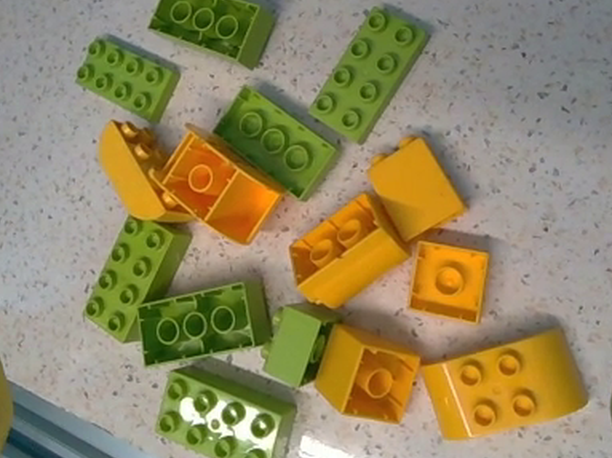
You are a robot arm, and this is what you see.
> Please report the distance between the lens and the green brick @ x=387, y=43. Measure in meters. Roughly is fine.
0.31 meters
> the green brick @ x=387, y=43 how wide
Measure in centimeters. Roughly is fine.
3 centimeters
